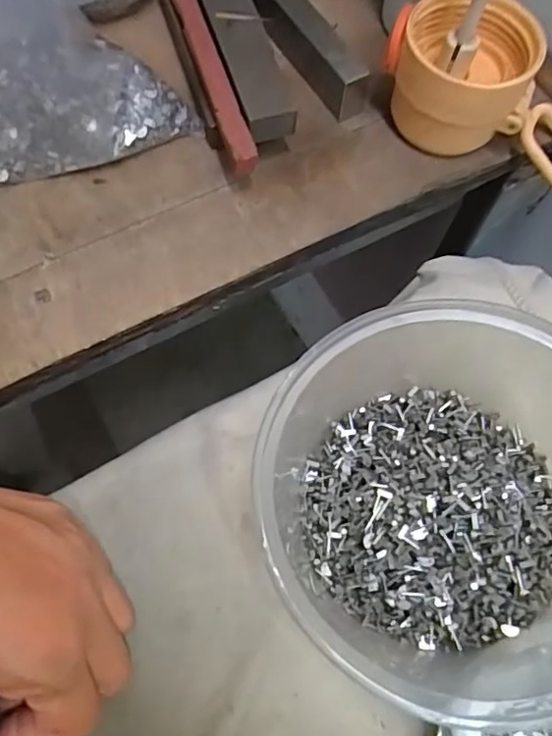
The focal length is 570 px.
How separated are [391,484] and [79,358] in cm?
14.9

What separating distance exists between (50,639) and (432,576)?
0.463 feet

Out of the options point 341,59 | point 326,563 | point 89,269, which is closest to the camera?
point 326,563

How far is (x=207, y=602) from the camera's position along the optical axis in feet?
0.770

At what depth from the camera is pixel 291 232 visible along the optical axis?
0.282m

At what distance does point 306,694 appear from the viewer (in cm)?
22.7

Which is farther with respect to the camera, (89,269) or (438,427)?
(89,269)

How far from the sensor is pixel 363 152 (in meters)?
0.304

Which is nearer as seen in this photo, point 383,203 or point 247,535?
point 247,535

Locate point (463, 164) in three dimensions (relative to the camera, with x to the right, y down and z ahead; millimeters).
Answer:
(97, -106, 302)

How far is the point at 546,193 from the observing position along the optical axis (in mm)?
363

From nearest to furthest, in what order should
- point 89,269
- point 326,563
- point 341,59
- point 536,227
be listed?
point 326,563 → point 89,269 → point 341,59 → point 536,227

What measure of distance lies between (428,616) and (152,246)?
0.207 meters

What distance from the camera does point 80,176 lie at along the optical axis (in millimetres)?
293

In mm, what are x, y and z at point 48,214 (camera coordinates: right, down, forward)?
(-114, -77, 285)

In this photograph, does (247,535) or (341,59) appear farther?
(341,59)

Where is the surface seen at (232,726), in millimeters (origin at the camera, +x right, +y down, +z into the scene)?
(-17, 140, 217)

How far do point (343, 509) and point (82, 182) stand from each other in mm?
208

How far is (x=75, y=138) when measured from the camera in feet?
0.941

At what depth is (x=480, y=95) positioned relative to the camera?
26.5 centimetres

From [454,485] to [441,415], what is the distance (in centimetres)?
3.2

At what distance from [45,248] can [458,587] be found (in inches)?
9.42

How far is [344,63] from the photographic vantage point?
0.989 ft
